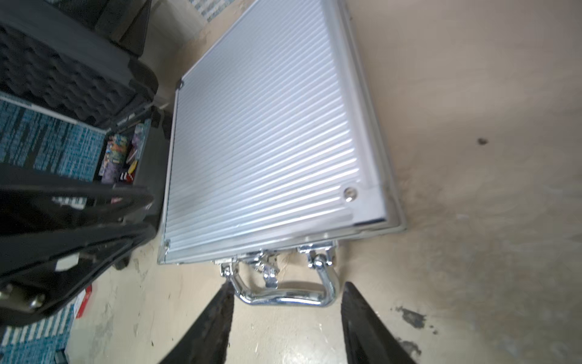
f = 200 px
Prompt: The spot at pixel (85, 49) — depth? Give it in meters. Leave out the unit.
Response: 0.272

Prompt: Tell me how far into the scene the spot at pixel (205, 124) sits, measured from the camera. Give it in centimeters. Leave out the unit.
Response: 19.8

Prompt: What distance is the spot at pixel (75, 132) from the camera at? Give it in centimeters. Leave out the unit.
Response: 59.4

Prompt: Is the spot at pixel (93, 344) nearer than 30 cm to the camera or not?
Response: No.

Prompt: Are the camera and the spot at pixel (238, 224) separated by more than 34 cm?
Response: No.

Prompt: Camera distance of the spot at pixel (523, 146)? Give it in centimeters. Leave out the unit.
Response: 11.1

